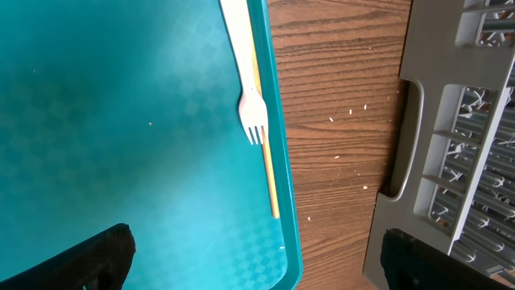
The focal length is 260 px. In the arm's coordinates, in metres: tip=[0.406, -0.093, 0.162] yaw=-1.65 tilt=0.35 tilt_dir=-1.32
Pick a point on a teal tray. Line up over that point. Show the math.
Teal tray: at (127, 151)
Spot straight below the gripper: (198, 124)
Offset right in the image ~ -0.064 m
Offset up in the image ~ -0.019 m
Image right, in the arm's axes = (cos(yaw), sin(yaw)) = (cos(-1.65), sin(-1.65)) = (-0.079, -0.997)
Image up, in the arm's axes = (-sin(yaw), cos(yaw)) = (0.997, -0.079)
Move = offset right * image right + offset up * image up = -0.064 * (-0.079, -0.997) + (-0.019) * (0.997, -0.079) = (-0.014, 0.065) m
New position = tip + move = (0.406, -0.093) + (-0.014, 0.065) = (0.392, -0.028) m
Length of the move = sqrt((-0.014)**2 + 0.065**2) = 0.066 m
Already lined up (within 0.02 m)? 0.066 >= 0.02, so no
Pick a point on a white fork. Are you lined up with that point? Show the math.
White fork: at (253, 113)
Spot straight below the gripper: (198, 124)
Offset right in the image ~ 0.048 m
Offset up in the image ~ 0.010 m
Image right, in the arm's axes = (cos(yaw), sin(yaw)) = (cos(-1.65), sin(-1.65)) = (-0.079, -0.997)
Image up, in the arm's axes = (-sin(yaw), cos(yaw)) = (0.997, -0.079)
Move = offset right * image right + offset up * image up = 0.048 * (-0.079, -0.997) + 0.010 * (0.997, -0.079) = (0.006, -0.049) m
New position = tip + move = (0.406, -0.093) + (0.006, -0.049) = (0.412, -0.142) m
Length of the move = sqrt(0.006**2 + (-0.049)**2) = 0.049 m
Lined up (within 0.02 m)? 0.049 >= 0.02, so no
